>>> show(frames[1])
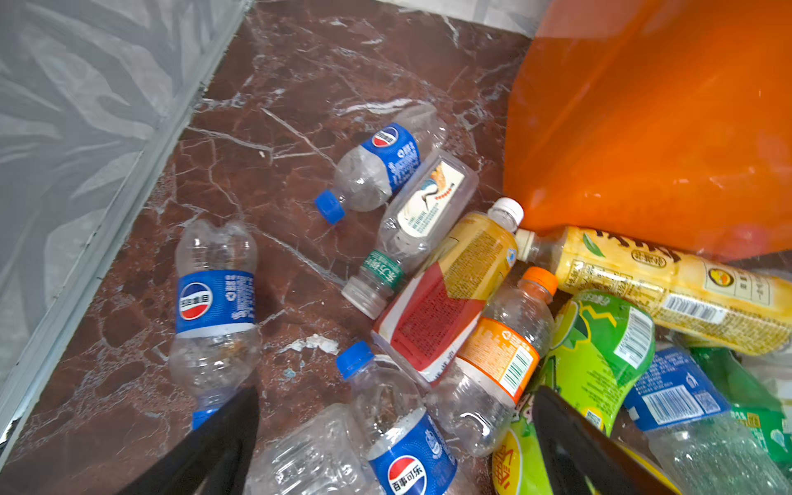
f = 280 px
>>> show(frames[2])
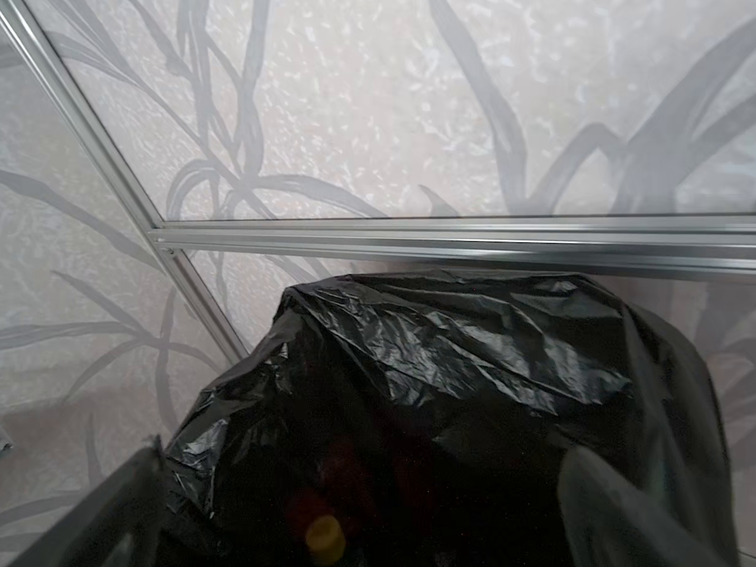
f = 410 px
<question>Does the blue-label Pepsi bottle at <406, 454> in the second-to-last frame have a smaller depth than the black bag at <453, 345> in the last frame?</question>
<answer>Yes</answer>
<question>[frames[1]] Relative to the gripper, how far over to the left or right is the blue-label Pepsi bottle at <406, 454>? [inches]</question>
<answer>Right by 0.4 in</answer>
